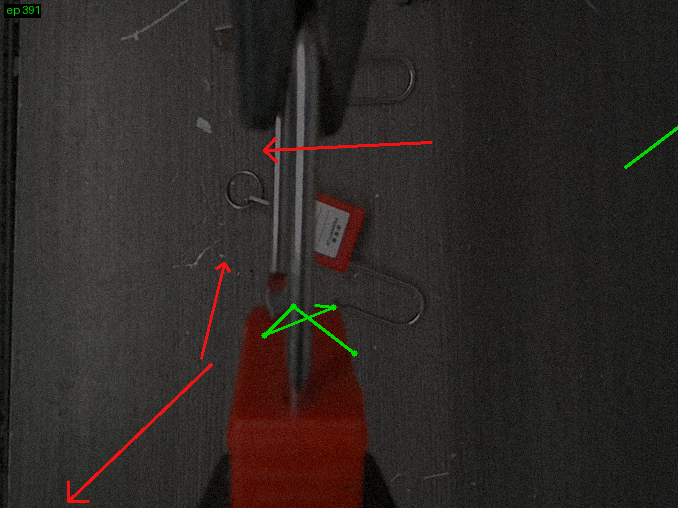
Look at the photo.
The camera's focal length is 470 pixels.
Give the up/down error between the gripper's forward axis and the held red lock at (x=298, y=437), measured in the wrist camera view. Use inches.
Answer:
up 1.2
